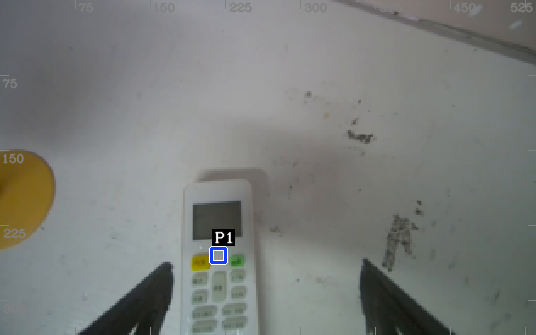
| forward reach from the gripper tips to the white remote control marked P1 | 3.7 cm. |
